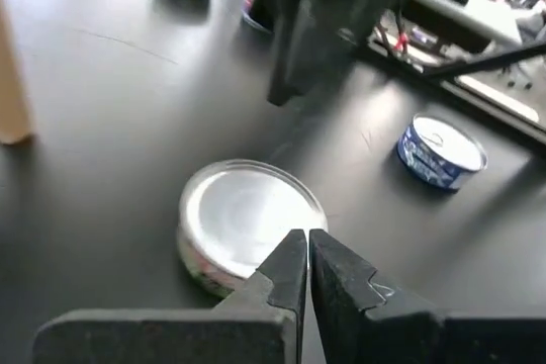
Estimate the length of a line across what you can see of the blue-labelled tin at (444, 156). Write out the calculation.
Actual span ≈ 7.7 cm
Endpoints: (406, 131), (471, 175)
Span in pixels = √((471 − 406)² + (175 − 131)²) = 78 px
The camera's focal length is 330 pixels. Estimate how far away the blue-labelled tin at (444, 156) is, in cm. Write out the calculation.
Distance = focal length × actual span / span in pixels = 330 × 7.7 / 78 = 32.6 cm
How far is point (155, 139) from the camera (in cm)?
25.4
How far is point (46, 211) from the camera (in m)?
0.187
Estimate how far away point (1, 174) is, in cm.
19.4
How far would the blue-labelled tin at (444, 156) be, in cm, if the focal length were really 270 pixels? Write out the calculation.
Distance = focal length × actual span / span in pixels = 270 × 7.7 / 78 = 26.7 cm
